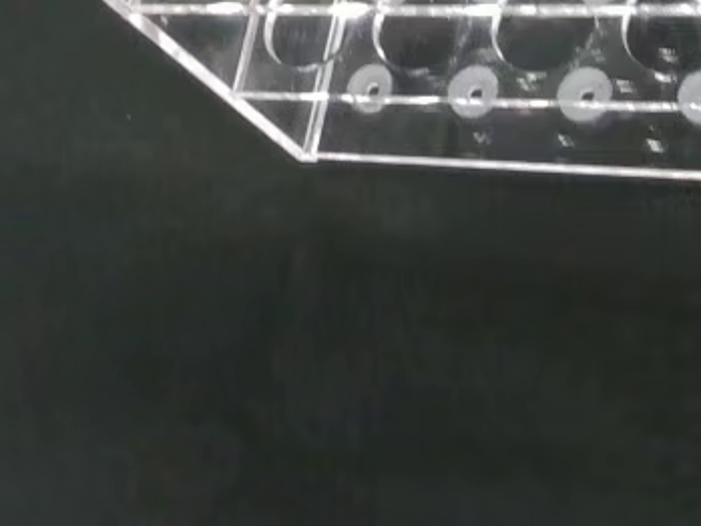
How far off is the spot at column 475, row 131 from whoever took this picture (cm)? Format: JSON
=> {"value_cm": 25.3}
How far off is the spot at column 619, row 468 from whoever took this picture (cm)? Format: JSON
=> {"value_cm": 22.3}
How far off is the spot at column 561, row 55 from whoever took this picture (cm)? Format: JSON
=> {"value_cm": 24.9}
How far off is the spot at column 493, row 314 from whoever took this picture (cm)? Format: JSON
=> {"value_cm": 24.1}
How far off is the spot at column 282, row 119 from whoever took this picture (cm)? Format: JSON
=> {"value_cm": 25.7}
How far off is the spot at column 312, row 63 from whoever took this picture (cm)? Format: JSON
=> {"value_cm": 25.8}
